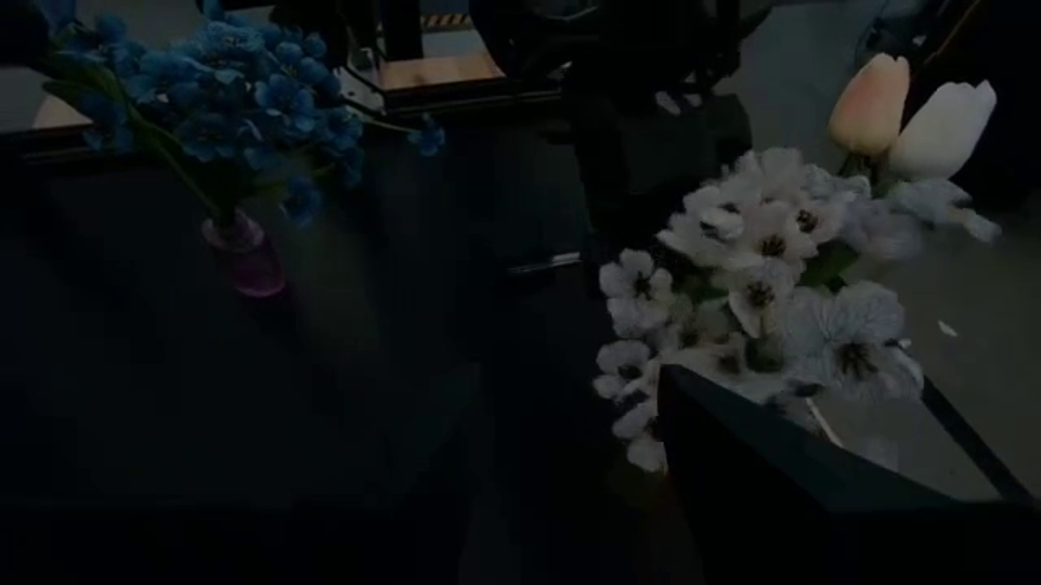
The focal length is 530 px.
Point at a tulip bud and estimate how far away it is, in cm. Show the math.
Location: (940, 135)
Opposite edges: (920, 112), (972, 148)
Apparent span = sqrt((972 - 920)^2 + (148 - 112)^2) = 63 px
True span: about 2.6 cm
Depth = focal length * true span / apparent span = 530 * 2.6 / 63 = 21.9 cm
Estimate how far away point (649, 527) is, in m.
0.410
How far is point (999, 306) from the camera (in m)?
1.640
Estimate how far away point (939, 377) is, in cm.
145.6
